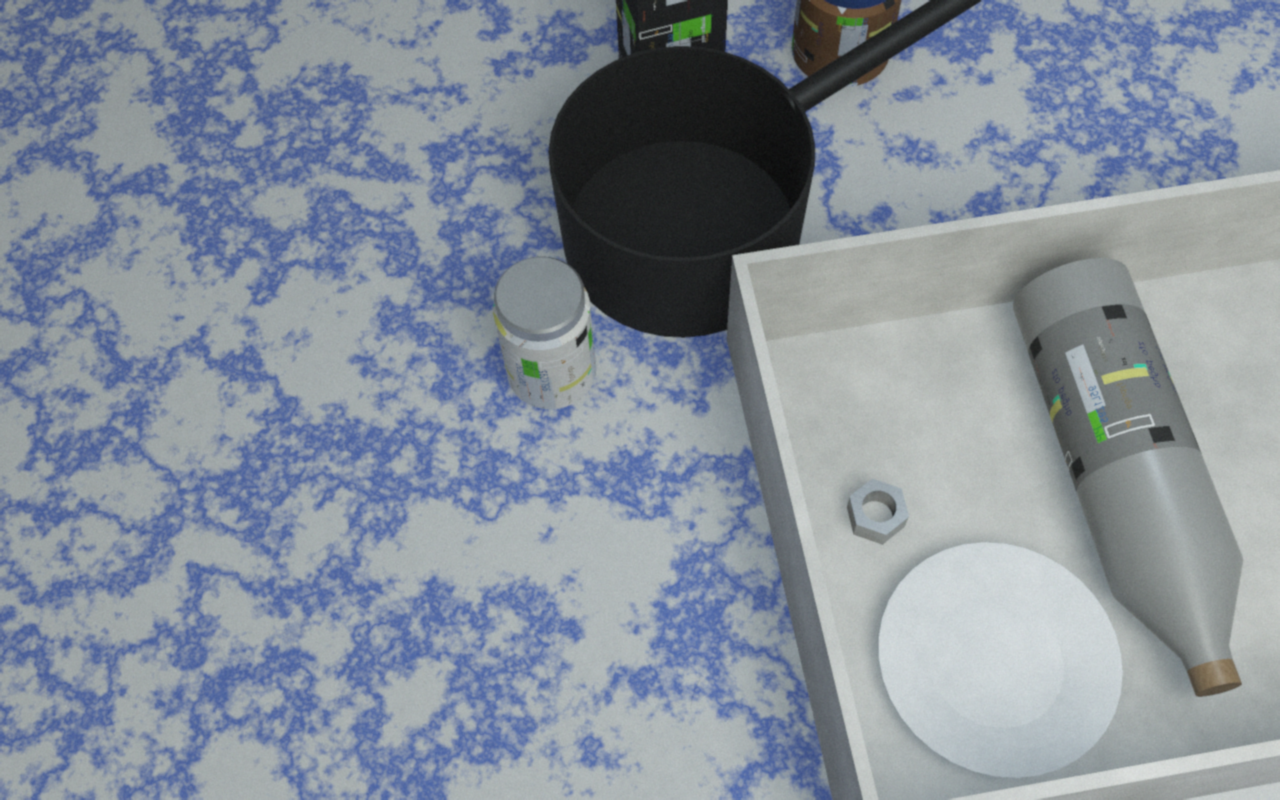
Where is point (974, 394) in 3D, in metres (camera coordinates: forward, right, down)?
(1.036, 0.257, -0.004)

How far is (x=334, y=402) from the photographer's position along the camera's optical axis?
3.440ft

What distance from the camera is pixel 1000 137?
1.151 m

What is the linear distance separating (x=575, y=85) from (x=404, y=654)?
0.524m

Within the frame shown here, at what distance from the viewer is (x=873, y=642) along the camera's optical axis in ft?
3.113

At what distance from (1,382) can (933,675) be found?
0.746m

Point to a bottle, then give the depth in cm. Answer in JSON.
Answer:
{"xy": [1135, 463], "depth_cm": 91.5}

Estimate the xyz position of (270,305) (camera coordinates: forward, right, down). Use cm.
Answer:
(109.0, -29.8, -7.6)

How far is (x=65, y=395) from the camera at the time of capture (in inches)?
41.60

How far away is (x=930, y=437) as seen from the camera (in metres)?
1.020

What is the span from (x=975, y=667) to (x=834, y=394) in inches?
9.10

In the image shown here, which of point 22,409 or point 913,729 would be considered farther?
point 22,409

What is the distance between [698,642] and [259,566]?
325mm

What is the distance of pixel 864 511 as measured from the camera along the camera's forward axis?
99.4cm

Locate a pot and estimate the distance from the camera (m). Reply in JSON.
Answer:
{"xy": [694, 171], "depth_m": 1.137}

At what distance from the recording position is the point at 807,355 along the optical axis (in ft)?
3.461

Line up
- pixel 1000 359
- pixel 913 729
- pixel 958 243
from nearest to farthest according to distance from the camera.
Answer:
pixel 913 729, pixel 958 243, pixel 1000 359

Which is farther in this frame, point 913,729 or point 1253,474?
point 1253,474

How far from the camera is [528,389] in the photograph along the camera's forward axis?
1.013 meters
